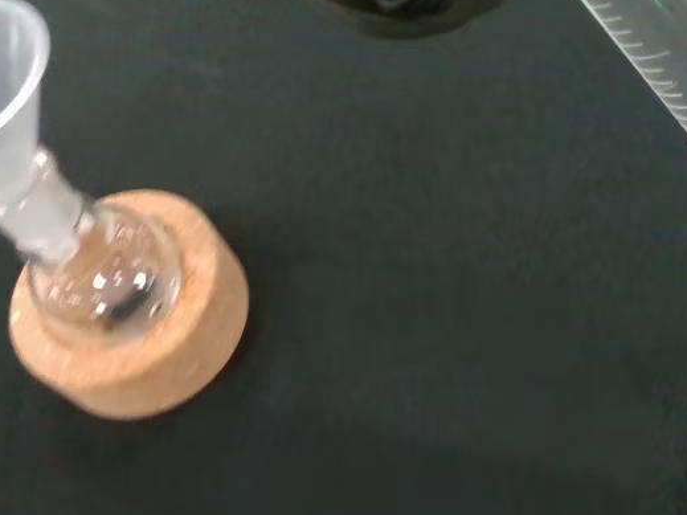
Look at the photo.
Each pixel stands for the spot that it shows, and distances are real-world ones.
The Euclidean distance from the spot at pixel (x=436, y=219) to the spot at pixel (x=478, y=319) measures 4 centimetres.
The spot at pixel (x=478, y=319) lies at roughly 27 centimetres from the camera.
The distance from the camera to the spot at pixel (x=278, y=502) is 25 centimetres.
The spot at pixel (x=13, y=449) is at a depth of 29 centimetres.
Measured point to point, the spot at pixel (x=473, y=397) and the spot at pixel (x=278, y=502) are 7 centimetres apart.
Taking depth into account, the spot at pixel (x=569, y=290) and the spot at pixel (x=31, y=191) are 17 centimetres apart.
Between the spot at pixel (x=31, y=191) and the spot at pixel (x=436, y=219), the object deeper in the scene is the spot at pixel (x=436, y=219).
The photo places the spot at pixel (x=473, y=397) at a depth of 26 centimetres.
